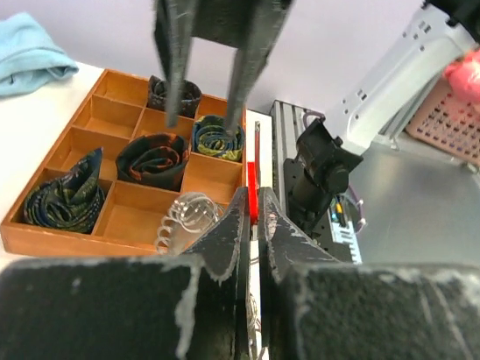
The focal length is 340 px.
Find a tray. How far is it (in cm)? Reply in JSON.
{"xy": [111, 116], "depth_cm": 55.4}
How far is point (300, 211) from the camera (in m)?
0.536
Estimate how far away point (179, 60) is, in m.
0.176
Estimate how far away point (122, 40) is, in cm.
70.7
